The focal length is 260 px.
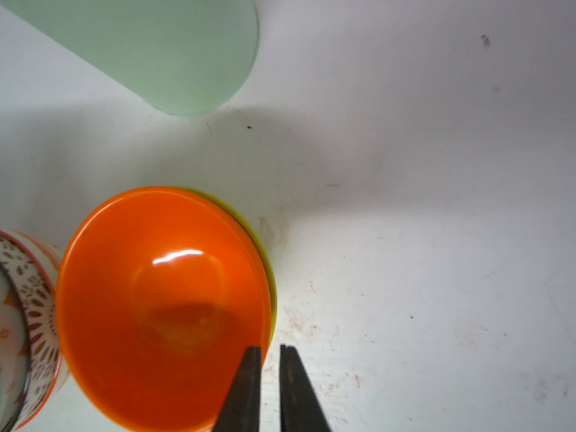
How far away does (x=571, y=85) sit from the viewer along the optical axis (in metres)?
0.172

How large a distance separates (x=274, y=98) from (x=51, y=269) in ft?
0.535

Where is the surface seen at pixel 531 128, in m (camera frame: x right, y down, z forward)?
(0.149, -0.051, 0.173)

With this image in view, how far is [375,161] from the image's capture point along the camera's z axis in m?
0.176

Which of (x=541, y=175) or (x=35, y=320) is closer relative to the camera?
(x=35, y=320)

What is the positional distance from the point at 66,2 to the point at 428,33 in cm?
19.4

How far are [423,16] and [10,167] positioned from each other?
1.055 ft

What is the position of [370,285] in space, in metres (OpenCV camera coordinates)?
(0.054, 0.043, 0.178)

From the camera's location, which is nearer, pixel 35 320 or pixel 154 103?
pixel 35 320

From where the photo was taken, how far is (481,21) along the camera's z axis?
173 millimetres

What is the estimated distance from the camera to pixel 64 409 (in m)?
0.190

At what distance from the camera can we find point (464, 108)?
0.571 feet

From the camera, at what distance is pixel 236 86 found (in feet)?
0.573

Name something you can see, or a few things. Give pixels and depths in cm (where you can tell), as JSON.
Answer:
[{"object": "plain orange bowl", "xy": [158, 304], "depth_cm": 14.3}, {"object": "tall pale-green pen cup", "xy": [149, 45], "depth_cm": 10.7}, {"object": "lime green bowl", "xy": [269, 275]}]

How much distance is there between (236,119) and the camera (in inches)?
7.04

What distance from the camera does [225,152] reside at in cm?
17.9

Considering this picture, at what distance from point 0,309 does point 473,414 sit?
10.45 inches
